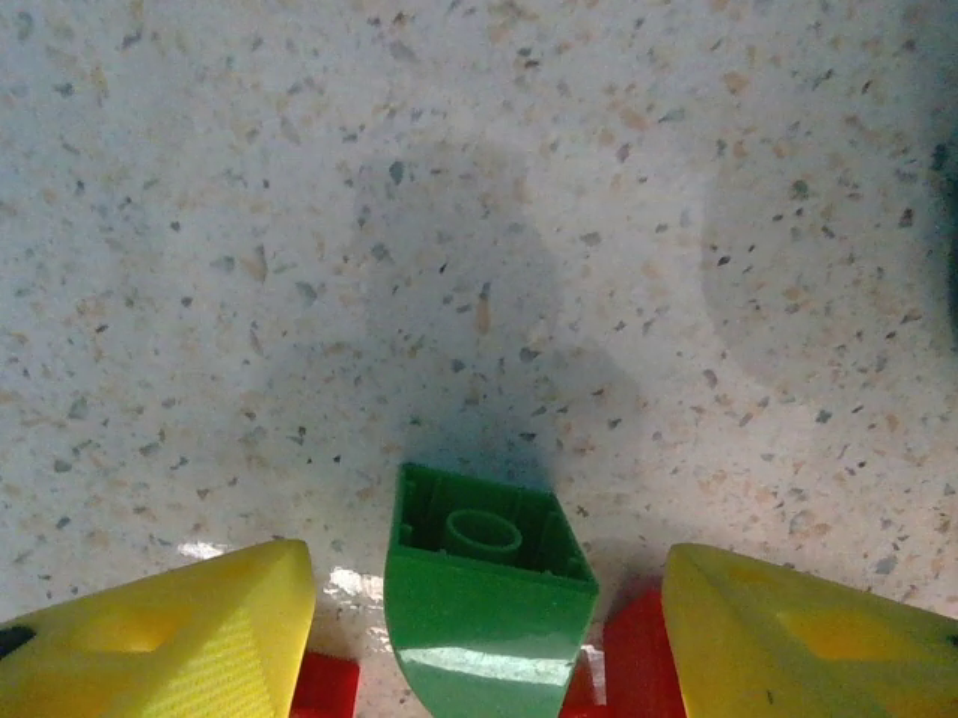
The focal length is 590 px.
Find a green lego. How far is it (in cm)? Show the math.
Position in the image: (482, 599)
Edge pixels: (383, 584), (592, 614)
Size in pixels = √((592 - 383)² + (614 - 584)²) = 211 px
Physical size ≈ 3.1 cm
Depth = focal length · physical size / size in pixels = 590 · 3.1 / 211 = 8.7 cm
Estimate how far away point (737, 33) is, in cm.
9.9
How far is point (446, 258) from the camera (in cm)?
10.4
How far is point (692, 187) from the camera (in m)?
0.104
